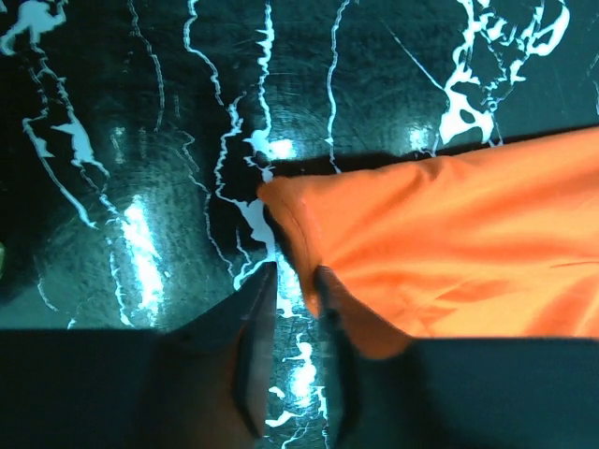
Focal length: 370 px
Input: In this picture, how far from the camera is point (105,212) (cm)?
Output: 14.1 centimetres
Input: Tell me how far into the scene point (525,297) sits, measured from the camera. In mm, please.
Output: 202 millimetres
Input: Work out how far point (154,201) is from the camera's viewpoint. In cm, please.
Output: 14.4 centimetres
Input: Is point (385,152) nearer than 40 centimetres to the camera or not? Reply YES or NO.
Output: YES
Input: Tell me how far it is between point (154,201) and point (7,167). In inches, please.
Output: 2.0 inches
